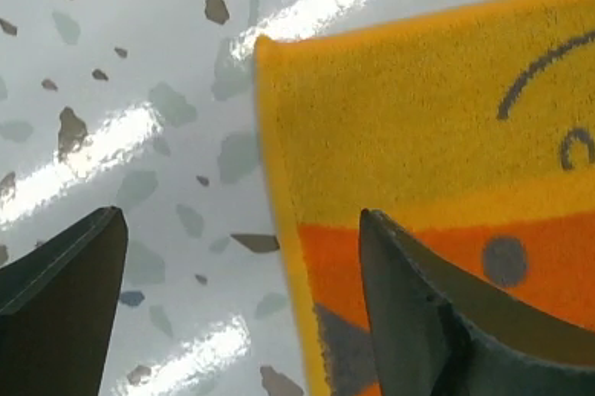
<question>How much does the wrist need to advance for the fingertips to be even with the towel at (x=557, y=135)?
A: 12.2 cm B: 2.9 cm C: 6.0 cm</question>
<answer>C: 6.0 cm</answer>
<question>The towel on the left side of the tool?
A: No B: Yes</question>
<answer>A: No</answer>
